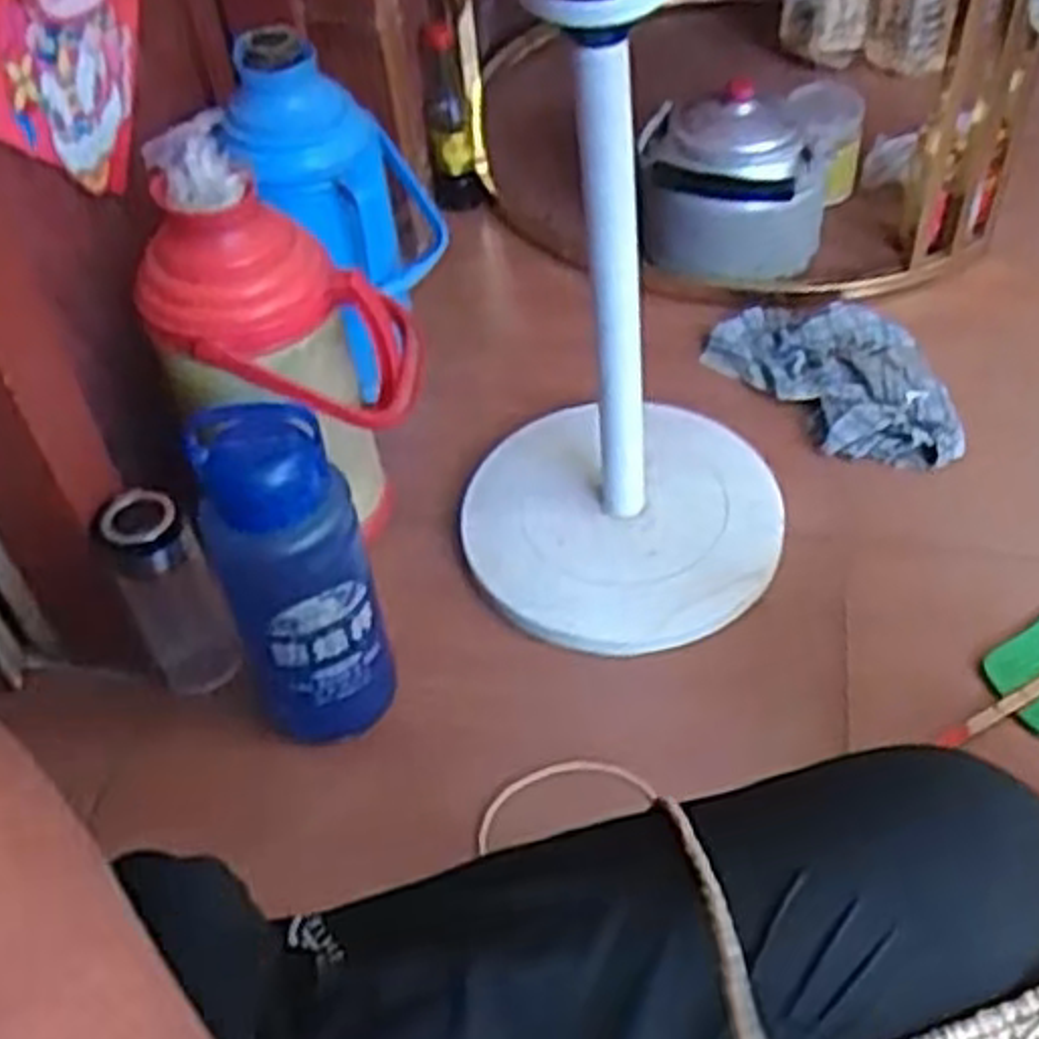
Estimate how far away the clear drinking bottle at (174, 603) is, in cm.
98.0
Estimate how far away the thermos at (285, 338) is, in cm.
100.5
